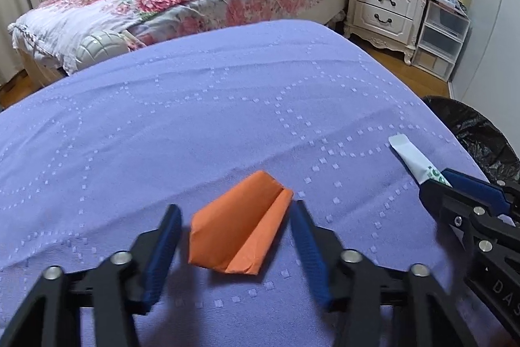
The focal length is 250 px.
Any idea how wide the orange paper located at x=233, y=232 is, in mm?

36 millimetres or so.

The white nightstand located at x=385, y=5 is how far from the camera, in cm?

About 116.6 centimetres.

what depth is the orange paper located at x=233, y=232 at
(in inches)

Somewhere near 4.3 inches.

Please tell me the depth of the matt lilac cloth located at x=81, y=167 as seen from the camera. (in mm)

It's 155 millimetres away.

